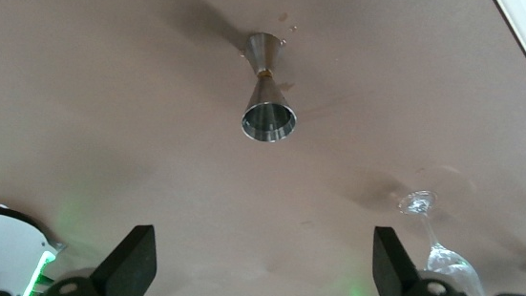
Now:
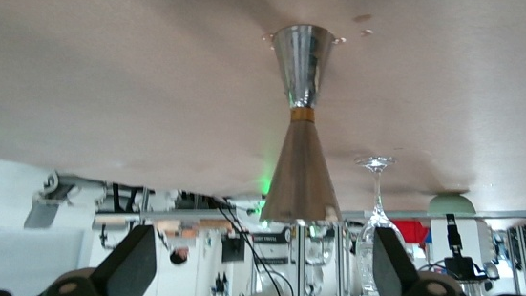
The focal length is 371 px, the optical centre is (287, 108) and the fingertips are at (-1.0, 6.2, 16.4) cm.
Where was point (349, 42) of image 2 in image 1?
[289, 41]
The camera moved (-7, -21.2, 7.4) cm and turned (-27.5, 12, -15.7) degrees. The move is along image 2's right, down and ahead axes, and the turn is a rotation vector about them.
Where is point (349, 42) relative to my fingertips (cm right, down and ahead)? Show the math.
Match in image 1: (289, 41)
Lens distortion: small
Without the rotation = (289, 41) rotated by (27.5, -12, 15.7) degrees = (253, -189)
Shift in y = -189 − 42 = -231 px
Pixels from centre = -189 − 108 = -297 px
Depth = (focal length × move down − pixels from centre × move ahead) / shift = (371 × (-21.2) − (-297) × 7.4) / (-231) = (-7865.2 − (-2197.8)) / (-231) = -5667.4 / (-231) = 24.5 cm
Right of the camera = (x − centre x) × depth / focal length = (349 − 287) × 24.5 / 371 = 4.1 cm
Down from the camera = (y − centre y) × depth / focal length = (42 − 108) × 24.5 / 371 = -4.4 cm
From the fingertips = (right, down, depth) − fingertips = (4.1, -4.4, 24.5) − (-1.0, 6.2, 16.4) = (5.1, -10.6, 8.1) cm
Between the fingers? no
